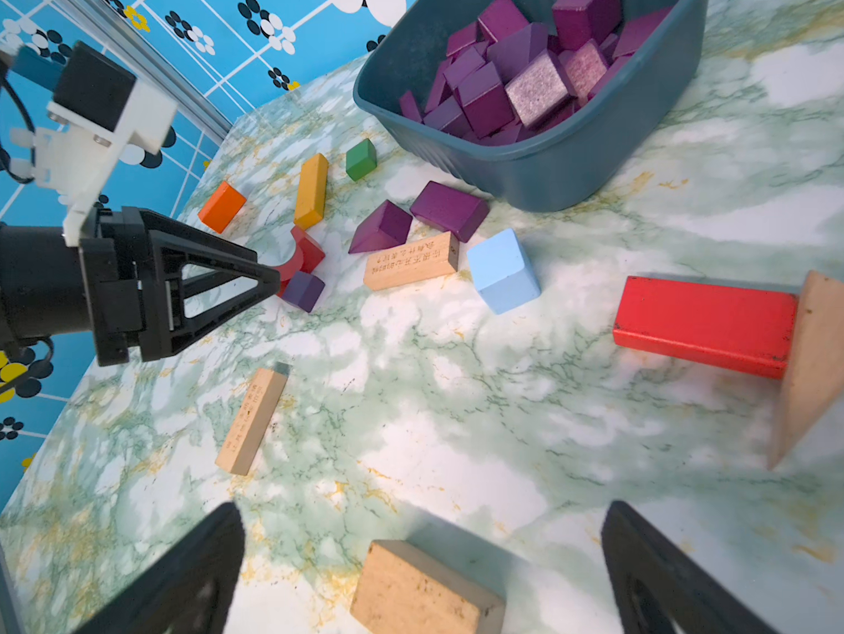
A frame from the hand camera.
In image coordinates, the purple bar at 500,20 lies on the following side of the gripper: right.
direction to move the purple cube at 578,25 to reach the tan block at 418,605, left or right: left
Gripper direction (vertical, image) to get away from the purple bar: down.
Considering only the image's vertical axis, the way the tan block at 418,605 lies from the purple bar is down.
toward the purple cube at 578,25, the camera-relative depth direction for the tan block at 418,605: farther
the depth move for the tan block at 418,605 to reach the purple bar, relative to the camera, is farther
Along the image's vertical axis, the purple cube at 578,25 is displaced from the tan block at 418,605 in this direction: up.
